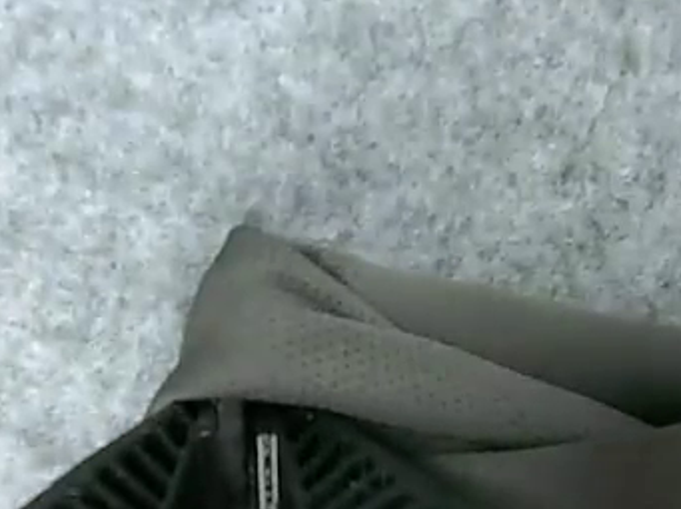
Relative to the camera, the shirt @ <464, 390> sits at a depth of 12.6 centimeters.
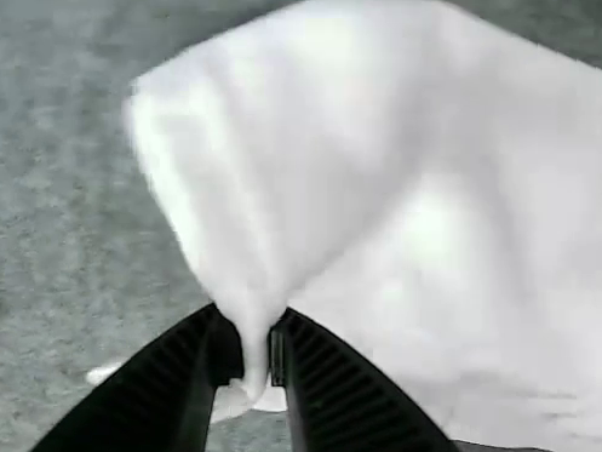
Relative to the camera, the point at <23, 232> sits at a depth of 16.6 centimeters.
